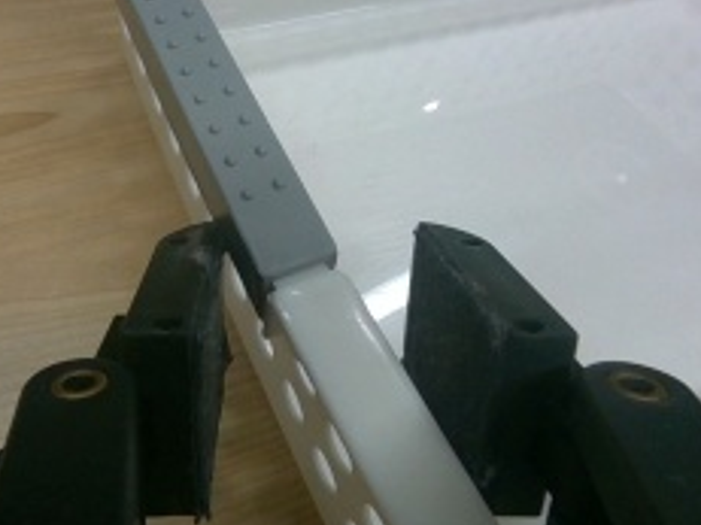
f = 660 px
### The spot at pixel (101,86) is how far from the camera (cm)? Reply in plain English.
About 19.6 cm from the camera.

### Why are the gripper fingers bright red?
The gripper fingers aren't red; they are black or very dark.

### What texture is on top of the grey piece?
It has rows of small raised bumps.

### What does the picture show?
Two dark gripper fingers are on either side of the rim of a white container with holes in its side, which has a grey bumpy piece along its edge and sits on a wood-look surface.

